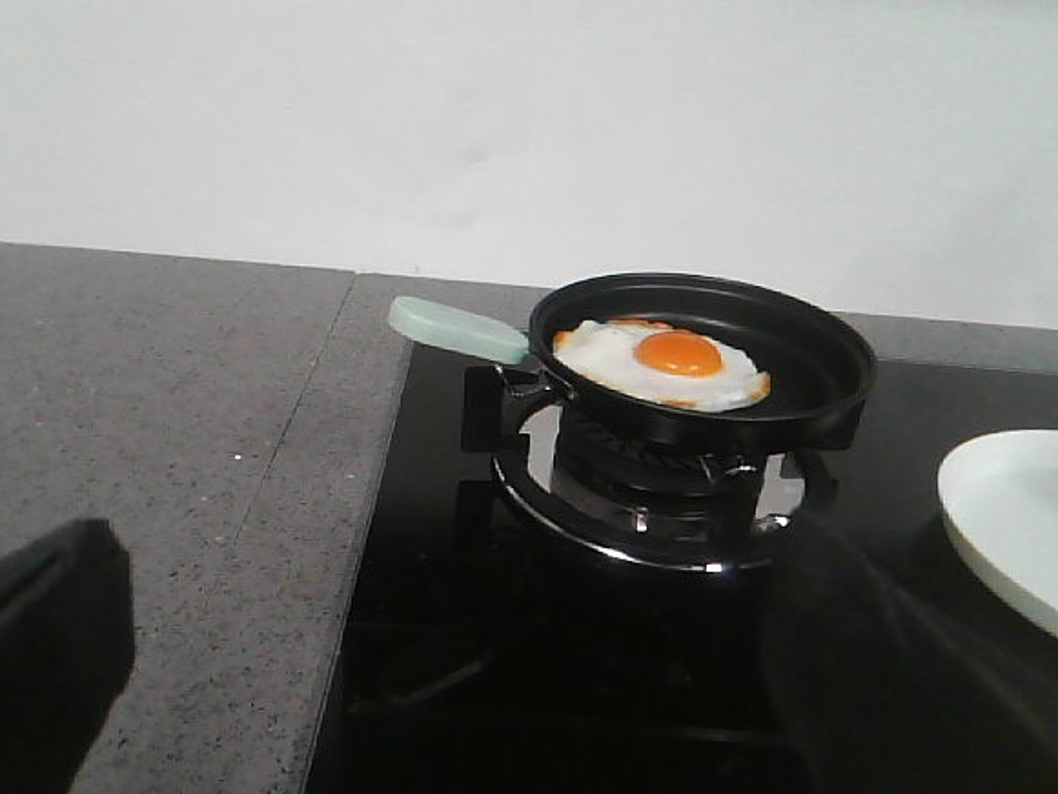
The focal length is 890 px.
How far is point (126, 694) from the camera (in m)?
0.334
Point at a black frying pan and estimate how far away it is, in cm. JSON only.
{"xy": [822, 365], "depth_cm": 46.3}
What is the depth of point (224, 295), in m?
0.665
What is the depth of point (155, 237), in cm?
72.1
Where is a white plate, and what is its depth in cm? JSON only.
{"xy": [998, 478], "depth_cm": 49.0}
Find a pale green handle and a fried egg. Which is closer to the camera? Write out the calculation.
Pale green handle: at (432, 323), depth ≈ 36.9 cm
Fried egg: at (660, 363), depth ≈ 44.5 cm
Comparison: 36.9 < 44.5
Closer: pale green handle
